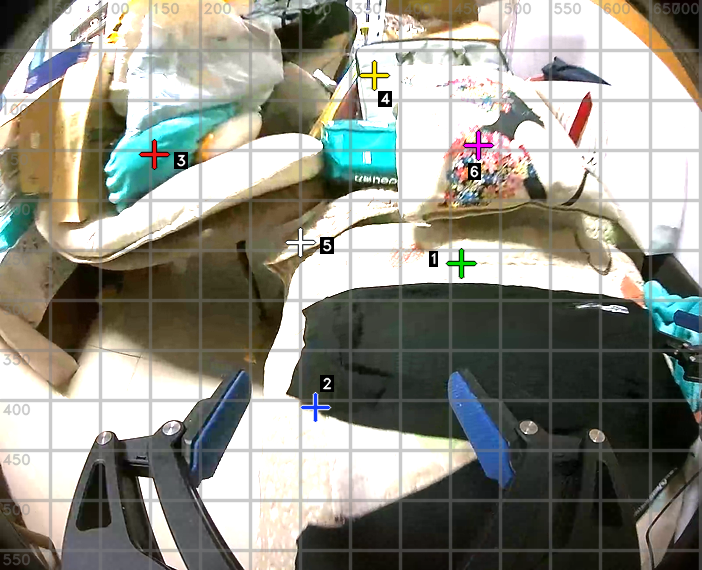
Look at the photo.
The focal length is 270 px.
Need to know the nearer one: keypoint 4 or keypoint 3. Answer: Keypoint 3 is nearer.
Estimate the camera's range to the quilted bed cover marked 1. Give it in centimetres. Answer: I'd say 30.5 cm.
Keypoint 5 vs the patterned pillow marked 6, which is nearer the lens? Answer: Going with the patterned pillow marked 6.
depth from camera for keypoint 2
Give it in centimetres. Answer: Around 20.4 cm.
